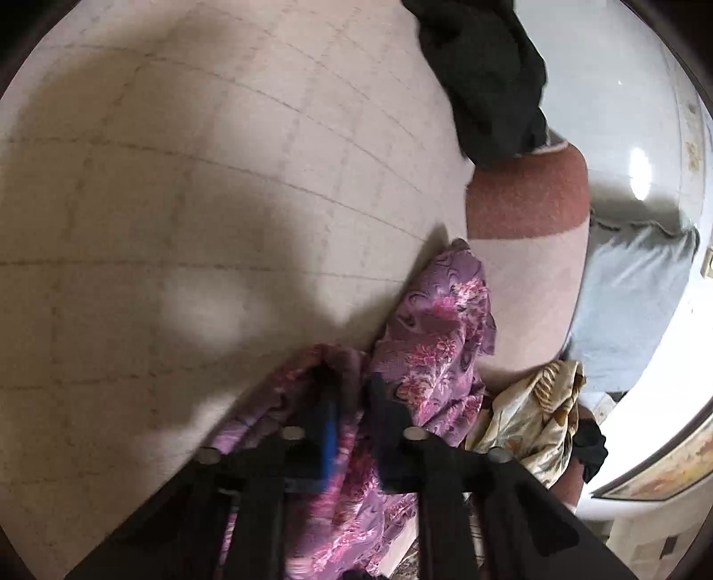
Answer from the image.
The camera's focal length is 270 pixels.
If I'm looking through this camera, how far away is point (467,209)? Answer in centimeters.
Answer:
34.8
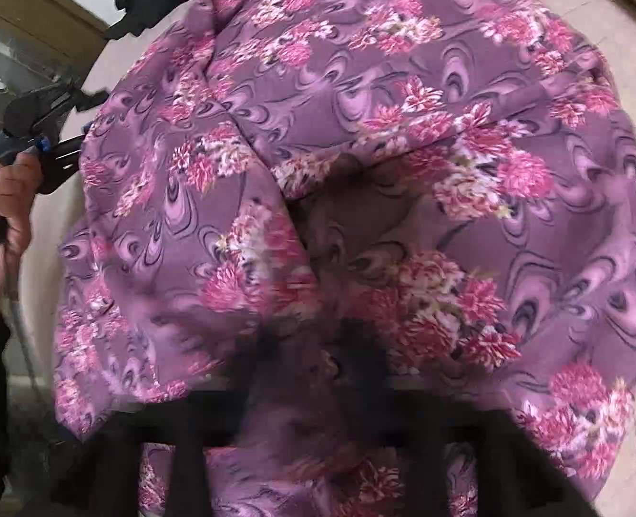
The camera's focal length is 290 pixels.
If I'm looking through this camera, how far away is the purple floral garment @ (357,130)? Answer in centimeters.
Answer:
13.6
